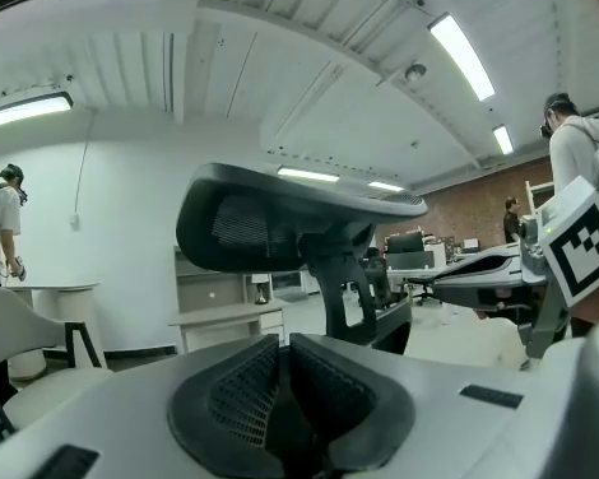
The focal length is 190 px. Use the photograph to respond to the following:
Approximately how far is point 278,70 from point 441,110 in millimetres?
2241

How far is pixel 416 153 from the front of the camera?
3.385 meters

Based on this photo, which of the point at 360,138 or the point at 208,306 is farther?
the point at 360,138

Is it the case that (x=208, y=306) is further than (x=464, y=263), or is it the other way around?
(x=208, y=306)

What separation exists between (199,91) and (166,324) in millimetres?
2297

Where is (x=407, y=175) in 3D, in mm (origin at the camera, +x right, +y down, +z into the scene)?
(2754, -1643, 4482)

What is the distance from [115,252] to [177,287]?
2.130 ft

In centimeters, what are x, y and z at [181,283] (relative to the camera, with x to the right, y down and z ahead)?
(-105.8, 39.6, 153.2)

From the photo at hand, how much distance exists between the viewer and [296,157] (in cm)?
330.5

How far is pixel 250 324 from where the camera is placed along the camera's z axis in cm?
173.9

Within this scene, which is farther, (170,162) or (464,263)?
(170,162)

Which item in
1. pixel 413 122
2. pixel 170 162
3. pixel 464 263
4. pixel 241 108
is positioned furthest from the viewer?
pixel 413 122

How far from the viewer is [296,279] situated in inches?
213.08

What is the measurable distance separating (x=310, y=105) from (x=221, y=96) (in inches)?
40.61

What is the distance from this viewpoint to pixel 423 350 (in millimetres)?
1687

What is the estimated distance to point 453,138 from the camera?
96.14 inches

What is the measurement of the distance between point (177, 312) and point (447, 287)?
1.836 meters

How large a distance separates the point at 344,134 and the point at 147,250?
2.972m

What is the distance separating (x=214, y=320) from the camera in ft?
4.233

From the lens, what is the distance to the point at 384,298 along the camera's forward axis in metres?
2.368

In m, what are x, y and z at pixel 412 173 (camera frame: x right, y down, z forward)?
(2.855, -1.659, 4.398)

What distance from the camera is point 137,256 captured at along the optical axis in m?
1.364

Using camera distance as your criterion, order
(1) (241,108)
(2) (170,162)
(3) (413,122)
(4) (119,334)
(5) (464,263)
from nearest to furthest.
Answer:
(5) (464,263)
(4) (119,334)
(2) (170,162)
(1) (241,108)
(3) (413,122)
